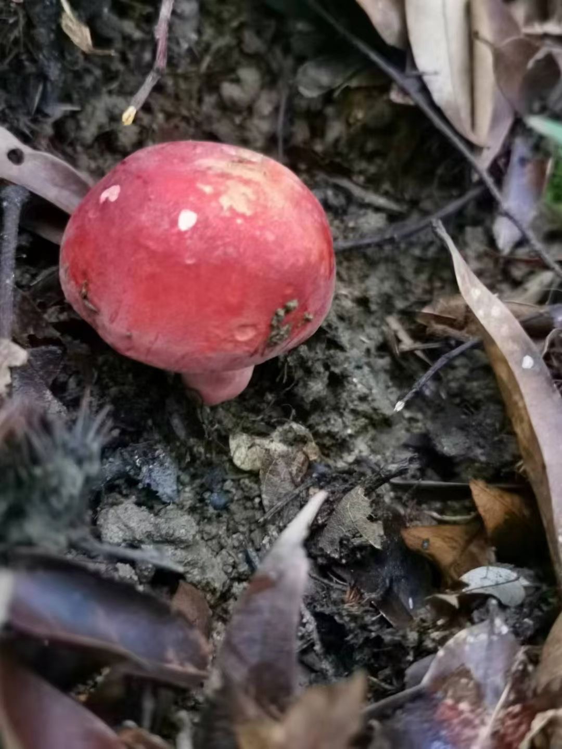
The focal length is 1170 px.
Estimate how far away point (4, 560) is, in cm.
17.3
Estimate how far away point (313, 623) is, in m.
0.217
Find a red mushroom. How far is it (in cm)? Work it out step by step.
Location: (200, 262)
Edges: (63, 237), (333, 284)
Apparent size = sqrt((333 - 63)^2 + (284 - 237)^2) = 274 px
Actual size ≈ 4.8 cm
Distance = focal length * actual size / apparent size = 1170 * 4.8 / 274 = 20.5 cm
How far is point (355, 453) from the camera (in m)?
0.248
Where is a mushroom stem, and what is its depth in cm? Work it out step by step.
Location: (218, 384)
Edges: (187, 386), (248, 381)
Apparent size = sqrt((248 - 187)^2 + (386 - 381)^2) = 61 px
Actual size ≈ 1.2 cm
Distance = focal length * actual size / apparent size = 1170 * 1.2 / 61 = 23.0 cm
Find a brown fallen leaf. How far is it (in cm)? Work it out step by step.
Location: (520, 192)
Edges: (505, 253), (529, 136)
Apparent size = sqrt((529 - 505)^2 + (253 - 136)^2) = 119 px
Actual size ≈ 2.9 cm
Distance = focal length * actual size / apparent size = 1170 * 2.9 / 119 = 28.5 cm
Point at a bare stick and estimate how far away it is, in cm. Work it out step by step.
Location: (410, 226)
Edges: (336, 251), (485, 191)
Apparent size = sqrt((485 - 336)^2 + (251 - 191)^2) = 161 px
Actual size ≈ 3.7 cm
Distance = focal length * actual size / apparent size = 1170 * 3.7 / 161 = 26.9 cm
